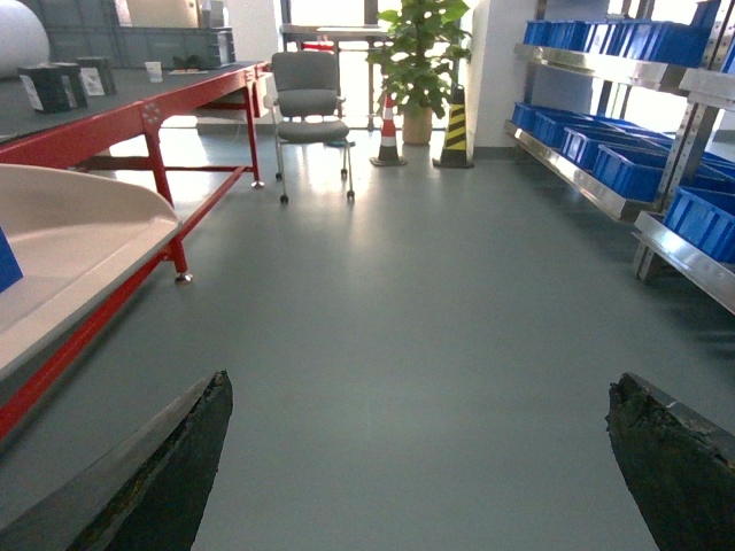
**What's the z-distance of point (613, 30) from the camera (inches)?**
88.3

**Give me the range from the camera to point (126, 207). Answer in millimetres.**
351

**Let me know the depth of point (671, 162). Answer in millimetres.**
1965

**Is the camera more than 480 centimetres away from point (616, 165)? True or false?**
False.

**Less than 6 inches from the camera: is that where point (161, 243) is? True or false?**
False.

